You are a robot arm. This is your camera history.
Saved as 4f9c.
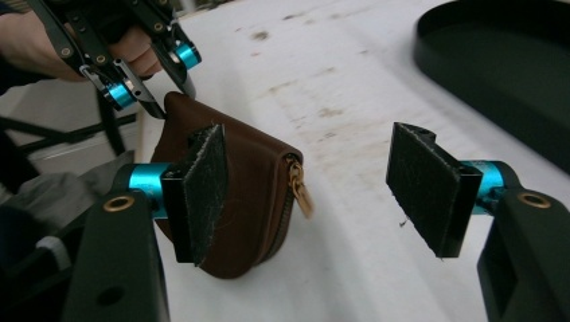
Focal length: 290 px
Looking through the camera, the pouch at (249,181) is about 15 centimetres away.
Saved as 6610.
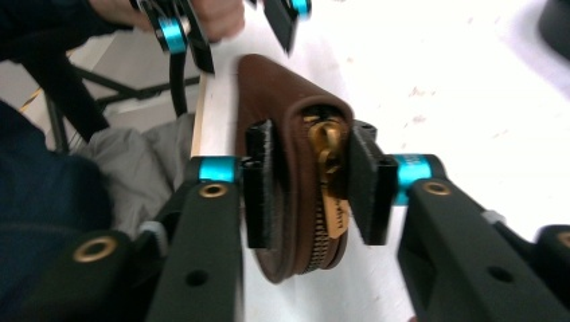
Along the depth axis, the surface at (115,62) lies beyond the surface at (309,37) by 167 centimetres.
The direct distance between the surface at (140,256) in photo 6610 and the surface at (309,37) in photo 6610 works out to 30 centimetres.
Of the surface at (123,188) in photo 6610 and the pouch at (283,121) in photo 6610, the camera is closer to the pouch at (283,121) in photo 6610.
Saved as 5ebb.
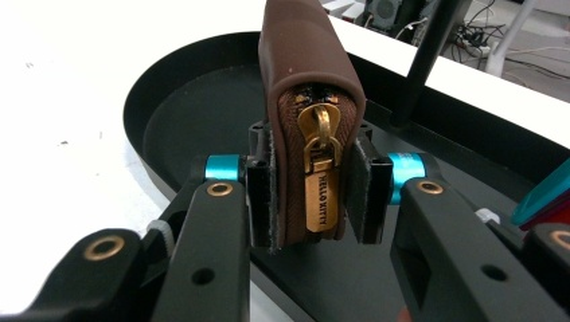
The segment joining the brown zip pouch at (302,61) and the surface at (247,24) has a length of 25 centimetres.
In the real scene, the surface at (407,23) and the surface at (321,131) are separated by 152 centimetres, point to point.
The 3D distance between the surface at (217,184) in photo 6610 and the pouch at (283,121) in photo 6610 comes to 3 centimetres.
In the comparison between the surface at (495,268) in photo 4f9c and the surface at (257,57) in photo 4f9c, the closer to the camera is the surface at (495,268) in photo 4f9c.
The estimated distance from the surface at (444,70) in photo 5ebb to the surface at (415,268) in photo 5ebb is 27 centimetres.
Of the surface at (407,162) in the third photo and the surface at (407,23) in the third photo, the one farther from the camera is the surface at (407,23) in the third photo.
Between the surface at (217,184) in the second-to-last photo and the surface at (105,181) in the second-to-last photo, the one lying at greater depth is the surface at (105,181) in the second-to-last photo.
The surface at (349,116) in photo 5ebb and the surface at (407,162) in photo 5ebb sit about 2 centimetres from each other.
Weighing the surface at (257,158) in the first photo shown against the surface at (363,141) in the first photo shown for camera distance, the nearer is the surface at (257,158) in the first photo shown.
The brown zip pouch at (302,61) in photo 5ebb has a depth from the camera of 9 centimetres.
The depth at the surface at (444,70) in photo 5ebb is 28 centimetres.
